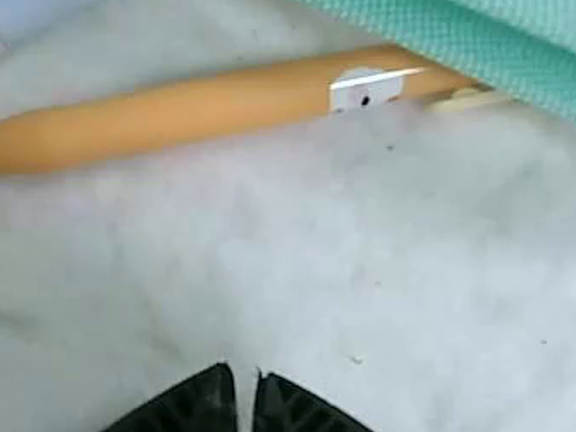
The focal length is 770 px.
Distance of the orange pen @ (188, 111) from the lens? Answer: About 5.4 inches.
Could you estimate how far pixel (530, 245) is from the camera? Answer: About 5.9 inches.
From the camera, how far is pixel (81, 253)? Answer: About 5.6 inches.
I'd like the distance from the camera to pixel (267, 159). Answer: About 5.9 inches.
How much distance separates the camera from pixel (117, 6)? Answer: About 5.9 inches.
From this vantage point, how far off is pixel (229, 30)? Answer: About 6.0 inches.
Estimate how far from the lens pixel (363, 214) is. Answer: About 5.9 inches.
